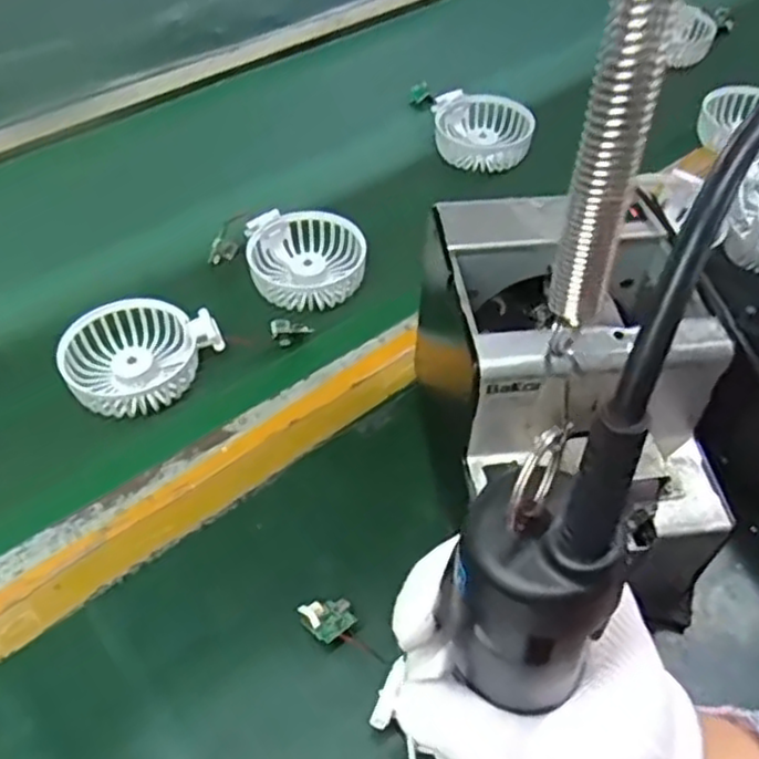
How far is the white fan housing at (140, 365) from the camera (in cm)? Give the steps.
Endpoints: (56, 348), (225, 347)
Physical size ≈ 11.6 cm
Size in pixels = √((225 - 56)² + (348 - 347)²) = 169 px
Focal length ≈ 780 px
Depth = focal length × physical size / size in pixels = 780 × 11.6 / 169 = 53.5 cm
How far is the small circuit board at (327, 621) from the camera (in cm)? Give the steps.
Endpoints: (303, 626), (351, 606)
Physical size ≈ 2.8 cm
Size in pixels = √((351 - 303)² + (626 - 606)²) = 52 px
Depth = focal length × physical size / size in pixels = 780 × 2.8 / 52 = 42.0 cm
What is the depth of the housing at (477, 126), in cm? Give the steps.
Endpoints: (434, 130), (535, 130)
Physical size ≈ 9.1 cm
Size in pixels = 535 - 434 = 101 px
Depth = focal length × physical size / size in pixels = 780 × 9.1 / 101 = 70.3 cm
